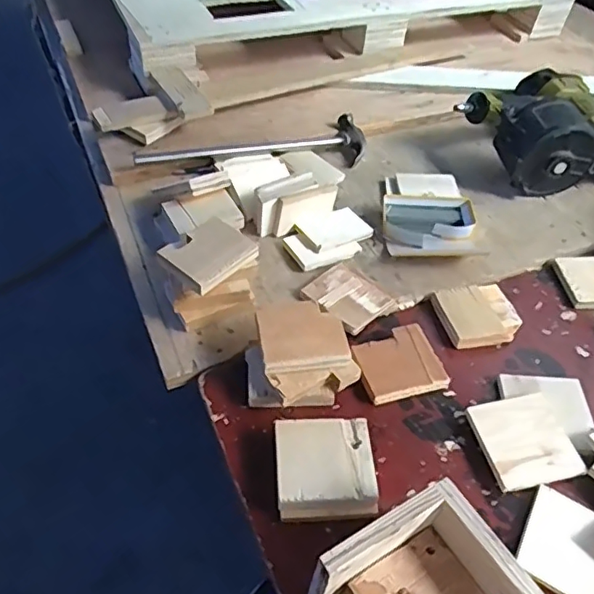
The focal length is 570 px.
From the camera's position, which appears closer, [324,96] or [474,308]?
[474,308]

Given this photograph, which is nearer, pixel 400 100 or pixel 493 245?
pixel 493 245

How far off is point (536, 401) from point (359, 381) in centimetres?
18.6

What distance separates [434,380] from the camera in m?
0.625

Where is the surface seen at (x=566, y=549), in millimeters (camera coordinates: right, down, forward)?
(243, 228, 511)

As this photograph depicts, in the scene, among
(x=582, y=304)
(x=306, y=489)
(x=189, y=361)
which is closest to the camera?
(x=306, y=489)

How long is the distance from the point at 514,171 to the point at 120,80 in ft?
2.297

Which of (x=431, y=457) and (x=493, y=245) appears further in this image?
(x=493, y=245)

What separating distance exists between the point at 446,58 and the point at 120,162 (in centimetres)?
65.0

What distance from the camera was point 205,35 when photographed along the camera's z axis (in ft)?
3.149

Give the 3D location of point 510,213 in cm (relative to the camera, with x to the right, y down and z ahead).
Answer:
(31.3, -12.3, 83.1)

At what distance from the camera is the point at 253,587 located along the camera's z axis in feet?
3.589

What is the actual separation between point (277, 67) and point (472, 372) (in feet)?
2.105

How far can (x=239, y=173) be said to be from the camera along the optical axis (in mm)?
790

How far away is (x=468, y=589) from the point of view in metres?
0.448

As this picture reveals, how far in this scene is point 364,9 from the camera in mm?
1037

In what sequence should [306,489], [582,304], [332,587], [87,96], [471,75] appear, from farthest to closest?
[471,75] → [87,96] → [582,304] → [306,489] → [332,587]

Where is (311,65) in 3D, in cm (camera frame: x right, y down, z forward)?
(2.5, -41.0, 100.3)

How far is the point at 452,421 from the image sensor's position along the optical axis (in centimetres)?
60.4

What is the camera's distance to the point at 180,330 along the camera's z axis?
0.664 metres

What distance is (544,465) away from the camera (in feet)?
1.818

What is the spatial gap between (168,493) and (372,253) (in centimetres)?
71.5

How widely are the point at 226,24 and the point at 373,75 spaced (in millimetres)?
271
